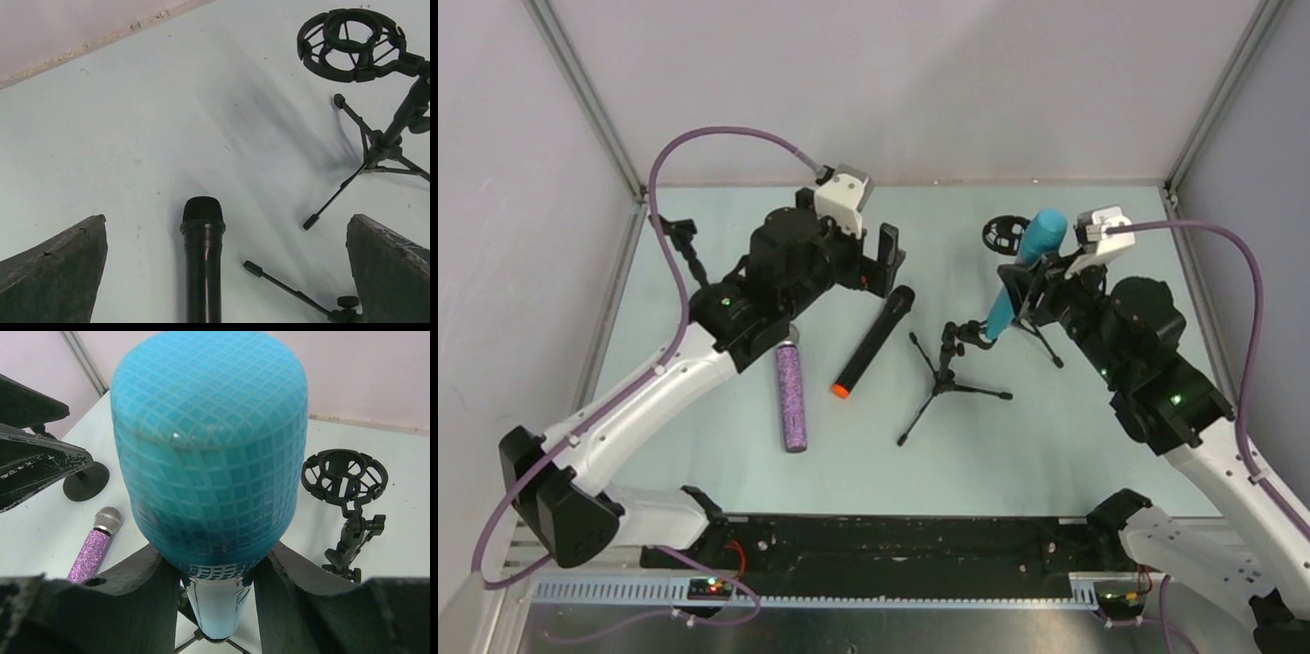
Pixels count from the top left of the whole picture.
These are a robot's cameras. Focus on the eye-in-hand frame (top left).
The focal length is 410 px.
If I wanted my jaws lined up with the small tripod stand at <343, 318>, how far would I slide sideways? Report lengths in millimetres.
112 mm right, roughly.
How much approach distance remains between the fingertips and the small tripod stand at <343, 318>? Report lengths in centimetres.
Close to 7 cm.
